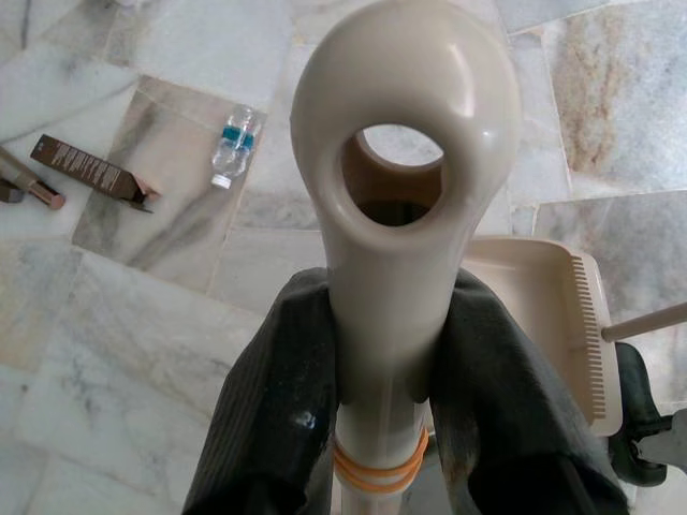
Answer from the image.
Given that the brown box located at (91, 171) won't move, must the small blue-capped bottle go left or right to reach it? left
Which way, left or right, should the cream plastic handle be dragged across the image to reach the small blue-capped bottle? left
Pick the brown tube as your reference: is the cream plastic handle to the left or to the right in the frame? right
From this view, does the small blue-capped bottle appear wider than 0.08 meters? no
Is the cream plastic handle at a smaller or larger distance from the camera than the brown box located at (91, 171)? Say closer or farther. closer
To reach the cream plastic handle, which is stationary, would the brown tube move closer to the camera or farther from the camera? closer
